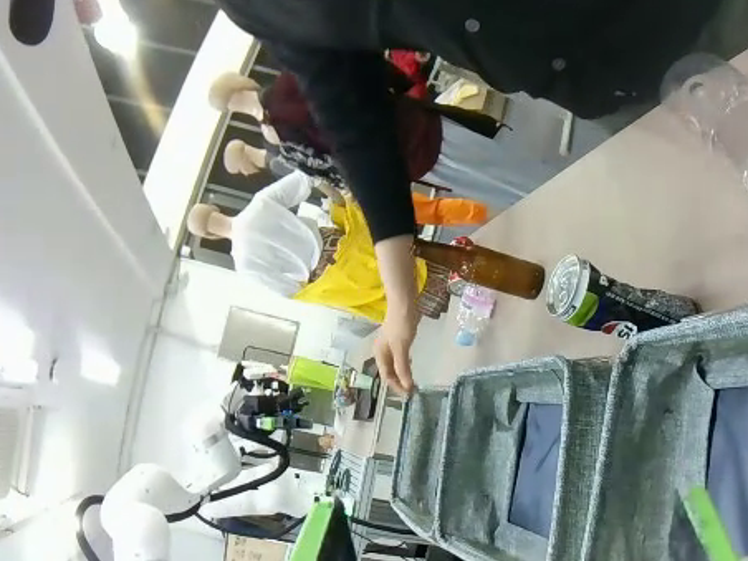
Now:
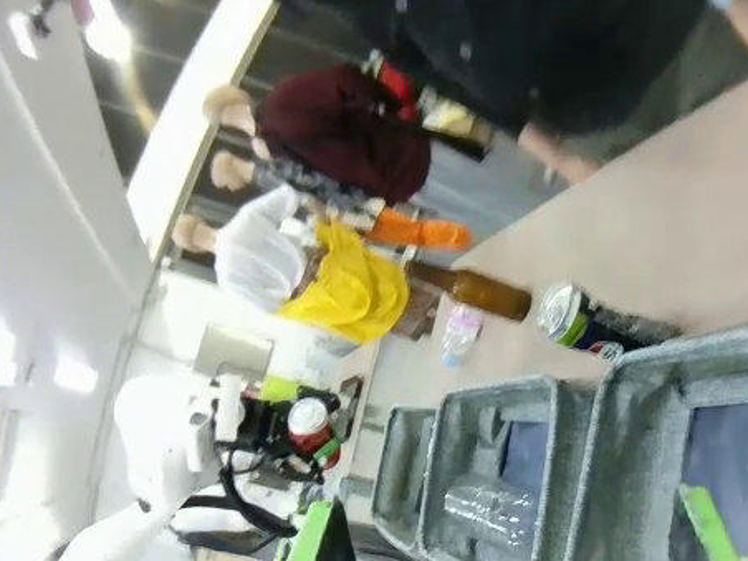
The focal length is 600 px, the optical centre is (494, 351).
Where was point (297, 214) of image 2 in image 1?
[310, 197]
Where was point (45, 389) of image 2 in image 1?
[70, 384]
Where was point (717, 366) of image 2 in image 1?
[738, 345]
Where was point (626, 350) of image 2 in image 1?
[640, 329]
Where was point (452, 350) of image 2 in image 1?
[467, 328]
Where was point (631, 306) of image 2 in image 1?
[647, 281]
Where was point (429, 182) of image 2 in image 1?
[441, 160]
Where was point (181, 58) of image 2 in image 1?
[191, 51]
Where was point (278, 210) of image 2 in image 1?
[291, 195]
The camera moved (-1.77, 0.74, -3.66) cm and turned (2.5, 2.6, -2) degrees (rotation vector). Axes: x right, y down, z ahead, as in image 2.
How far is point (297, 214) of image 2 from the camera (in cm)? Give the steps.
Match in image 1: (310, 197)
Lens distortion: too large to triangulate
Depth ≈ 261.1 cm
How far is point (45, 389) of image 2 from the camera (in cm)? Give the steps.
Match in image 1: (70, 384)
Lens distortion: too large to triangulate
Depth ≈ 308.7 cm
